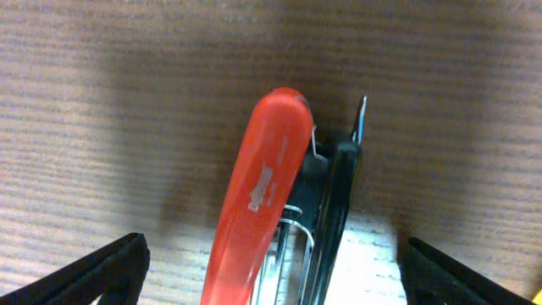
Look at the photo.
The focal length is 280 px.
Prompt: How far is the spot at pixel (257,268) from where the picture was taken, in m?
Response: 0.080

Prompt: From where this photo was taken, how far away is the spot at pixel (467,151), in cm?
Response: 8.6

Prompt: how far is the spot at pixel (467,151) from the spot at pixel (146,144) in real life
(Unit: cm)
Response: 10.5

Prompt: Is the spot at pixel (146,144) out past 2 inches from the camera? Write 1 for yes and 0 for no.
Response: 1

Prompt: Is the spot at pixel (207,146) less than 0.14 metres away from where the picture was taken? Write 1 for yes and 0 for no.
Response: 1

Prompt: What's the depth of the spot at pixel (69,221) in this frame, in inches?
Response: 4.3

